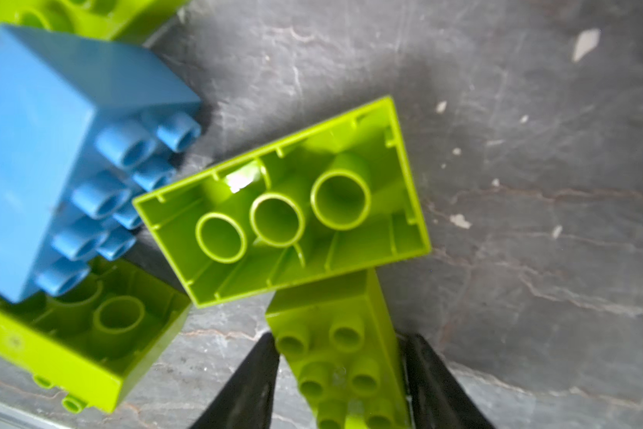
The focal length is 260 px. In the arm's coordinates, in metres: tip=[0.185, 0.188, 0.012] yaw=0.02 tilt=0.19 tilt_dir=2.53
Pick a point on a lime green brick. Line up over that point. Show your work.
Lime green brick: at (340, 366)
Going straight down, the gripper lands at: (340, 345)
Offset right in the image: about 0.003 m
Offset up in the image: about 0.011 m (as if seen from straight overhead; perspective puts the point's pixel below the landing spot)
Image right, in the arm's axes = (cos(yaw), sin(yaw)) = (cos(0.02), sin(0.02)) = (1.000, 0.020)
Image up, in the arm's axes = (-sin(yaw), cos(yaw)) = (-0.020, 1.000)
Move = offset right * image right + offset up * image up = 0.003 * (1.000, 0.020) + 0.011 * (-0.020, 1.000) = (0.003, 0.011) m
New position = tip + move = (0.185, 0.188) + (0.003, 0.011) = (0.188, 0.199) m
Distance to move = sqrt(0.003^2 + 0.011^2) = 0.011 m
Lined up already (within 0.02 m)? 0.011 < 0.02, so yes
